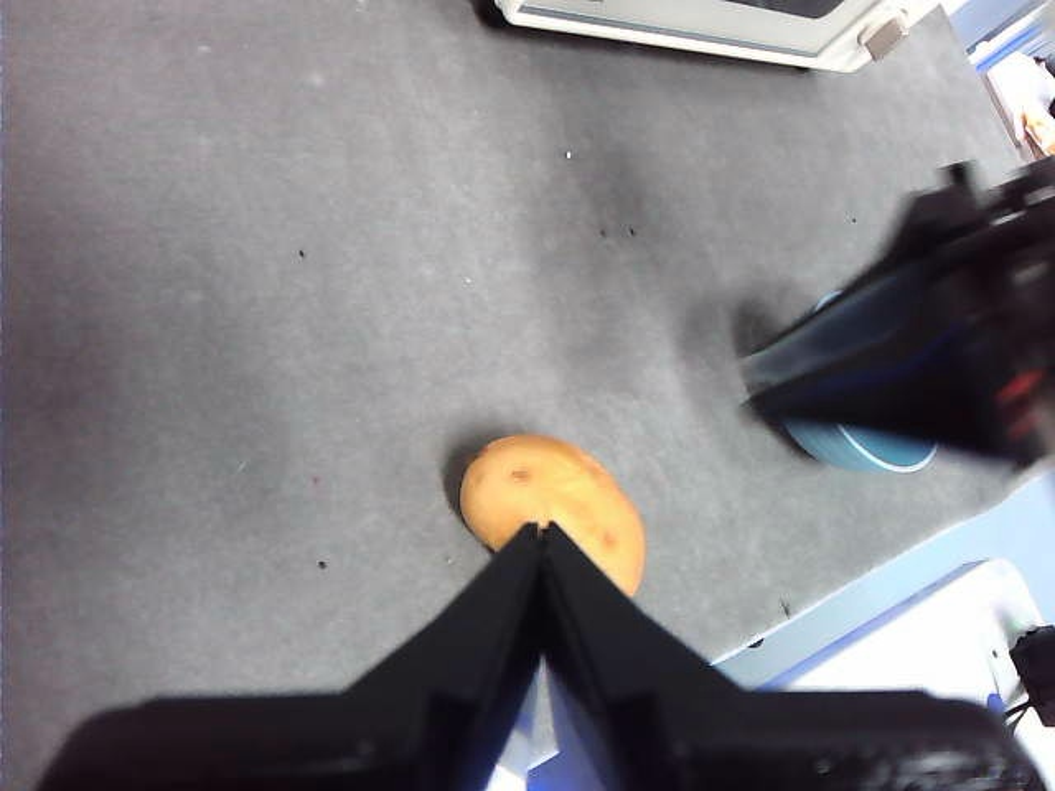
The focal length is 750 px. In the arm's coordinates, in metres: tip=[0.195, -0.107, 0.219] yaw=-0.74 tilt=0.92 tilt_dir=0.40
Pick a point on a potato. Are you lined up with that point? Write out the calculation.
Potato: at (525, 478)
Going straight down, the gripper lands at: (282, 683)
Gap right in the picture ≈ 0.085 m
Gap up in the picture ≈ 0.085 m
Picture right, in the arm's axes = (cos(yaw), sin(yaw)) = (cos(-0.74), sin(-0.74)) = (0.738, -0.674)
Picture up, in the arm's axes = (-sin(yaw), cos(yaw)) = (0.674, 0.738)
Move = gap right × picture right + gap up × picture up = 0.085 × (0.738, -0.674) + 0.085 × (0.674, 0.738) = (0.120, 0.005) m
Target = tip + move = (0.195, -0.107) + (0.120, 0.005) = (0.315, -0.102) m
Distance to move = √(0.120² + 0.005²) = 0.120 m
Lined up (within 0.02 m)? 0.120 ≥ 0.02, so no
